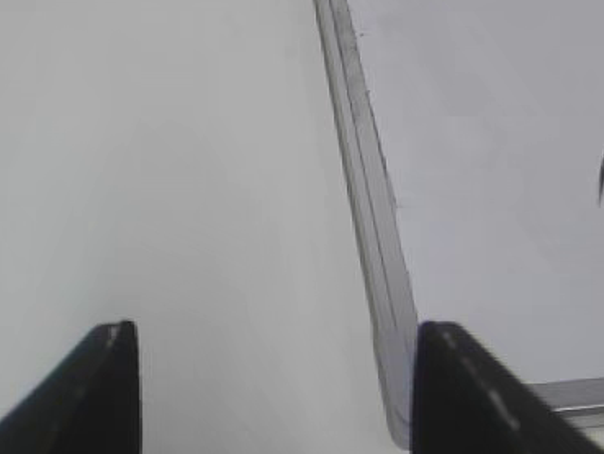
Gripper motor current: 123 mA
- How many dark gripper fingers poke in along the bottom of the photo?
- Two
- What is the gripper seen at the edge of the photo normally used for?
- Grasping and holding objects
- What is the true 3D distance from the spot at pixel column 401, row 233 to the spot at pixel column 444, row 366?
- 29.5 cm
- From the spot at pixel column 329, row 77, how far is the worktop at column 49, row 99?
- 16.5 cm
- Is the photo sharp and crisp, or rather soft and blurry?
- Rather soft and blurry
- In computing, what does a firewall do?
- It monitors network traffic and blocks connections that its rules don't allow.
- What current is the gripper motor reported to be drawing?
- 123 mA
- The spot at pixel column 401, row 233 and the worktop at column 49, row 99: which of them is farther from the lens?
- the worktop at column 49, row 99
